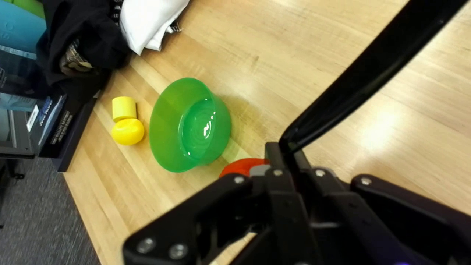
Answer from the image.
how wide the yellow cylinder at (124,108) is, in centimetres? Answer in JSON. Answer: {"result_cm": 3.8}
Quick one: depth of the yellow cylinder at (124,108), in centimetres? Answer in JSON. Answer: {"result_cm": 45.1}
